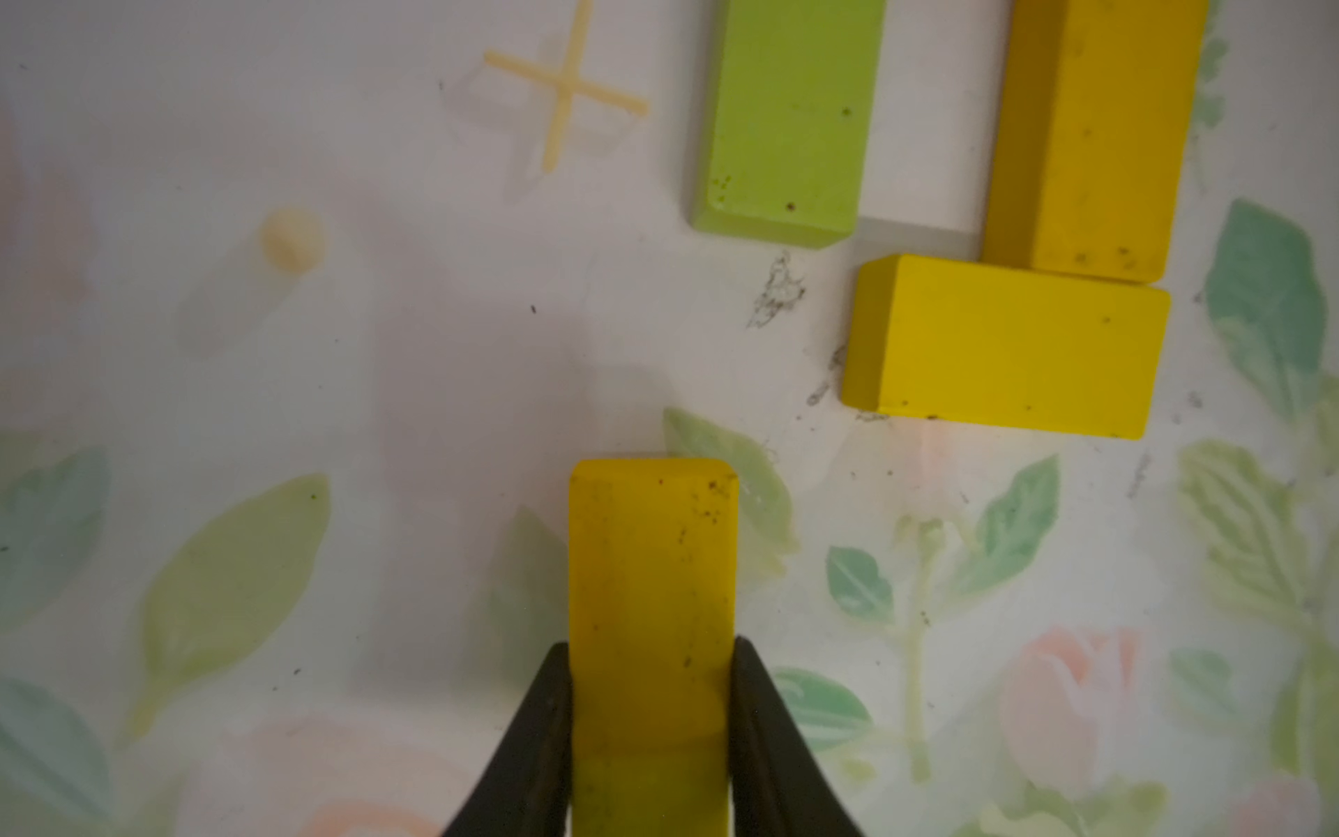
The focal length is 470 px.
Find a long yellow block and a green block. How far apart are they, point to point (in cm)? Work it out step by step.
Long yellow block: pixel (983, 344), depth ~ 9.5 cm
Green block: pixel (797, 50), depth ~ 8.7 cm
Offset across the image ~ 6.4 cm
Depth offset = 9.5 - 8.7 = 0.8 cm
Straight-line distance = sqrt(offset across the image**2 + depth offset**2) = sqrt(6.4**2 + 0.8**2) = 6.4 cm
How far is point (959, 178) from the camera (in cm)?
10.5
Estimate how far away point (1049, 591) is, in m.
0.118
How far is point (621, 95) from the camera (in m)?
0.098
